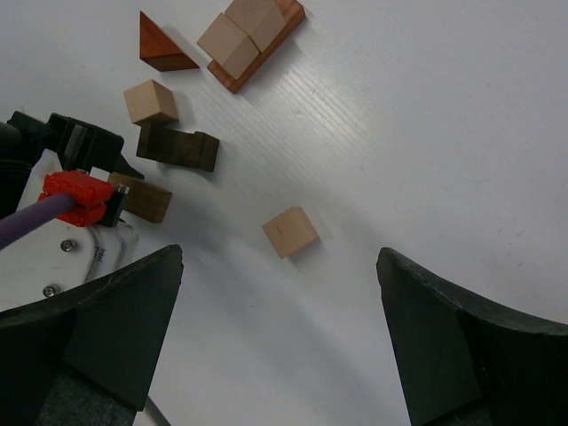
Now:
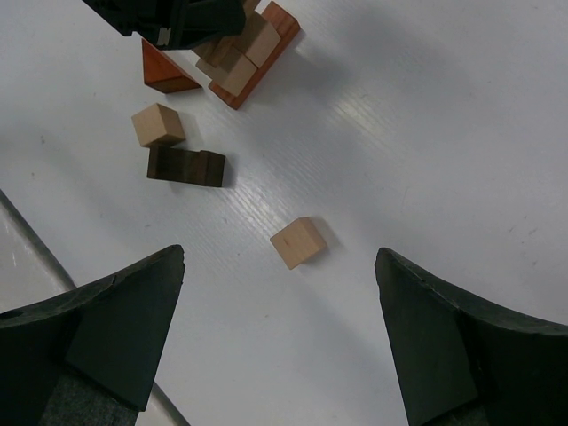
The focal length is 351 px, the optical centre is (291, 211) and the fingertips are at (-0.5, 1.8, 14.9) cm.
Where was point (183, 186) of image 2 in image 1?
[174, 168]
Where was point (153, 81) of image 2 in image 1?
[149, 56]
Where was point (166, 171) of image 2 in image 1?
[157, 151]
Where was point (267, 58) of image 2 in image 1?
[270, 42]
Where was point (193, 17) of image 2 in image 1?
out of view
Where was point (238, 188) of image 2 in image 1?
[230, 174]
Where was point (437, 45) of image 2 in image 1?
[440, 45]
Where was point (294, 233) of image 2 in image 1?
[287, 222]
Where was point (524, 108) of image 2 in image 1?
[520, 112]
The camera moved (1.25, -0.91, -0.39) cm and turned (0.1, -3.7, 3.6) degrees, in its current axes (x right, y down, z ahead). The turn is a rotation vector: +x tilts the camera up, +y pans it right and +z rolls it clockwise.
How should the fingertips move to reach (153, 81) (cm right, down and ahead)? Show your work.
Same point in image 1: (149, 56)
Lens distortion: small
Without the rotation = (149, 56) rotated by (-0.1, 3.7, -3.6) degrees = (166, 69)
Parallax in x = 166 − 153 = 13 px
Pixels from centre = 166 − 291 = -125 px
Depth = (focal length × move right − pixels from centre × move ahead) / parallax = (351 × 1.25 − (-125) × (-0.39)) / 13 = (438.75 − 48.75) / 13 = 390 / 13 = 30.0 cm
Right of the camera = (x − centre x) × depth / focal length = (153 − 291) × 30.0 / 351 = -11.8 cm
Down from the camera = (y − centre y) × depth / focal length = (81 − 211) × 30.0 / 351 = -11.1 cm
From the fingertips = (right, down, depth) − fingertips = (-11.8, -11.1, 30.0) − (-0.5, 1.8, 14.9) = (-11.3, -12.9, 15.1) cm
Is that point where the fingertips would close? no
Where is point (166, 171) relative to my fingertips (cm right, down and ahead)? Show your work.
Same point in image 1: (157, 151)
Lens distortion: small
Without the rotation = (157, 151) rotated by (-0.1, 3.7, -3.6) degrees = (179, 161)
Parallax in x = 179 − 166 = 13 px
Pixels from centre = 179 − 291 = -112 px
Depth = (focal length × move right − pixels from centre × move ahead) / parallax = (351 × 1.25 − (-112) × (-0.39)) / 13 = (438.75 − 43.68) / 13 = 395.07 / 13 = 30.4 cm
Right of the camera = (x − centre x) × depth / focal length = (166 − 291) × 30.4 / 351 = -10.8 cm
Down from the camera = (y − centre y) × depth / focal length = (171 − 211) × 30.4 / 351 = -3.5 cm
From the fingertips = (right, down, depth) − fingertips = (-10.8, -3.5, 30.4) − (-0.5, 1.8, 14.9) = (-10.3, -5.3, 15.5) cm
Is that point where the fingertips would close? no
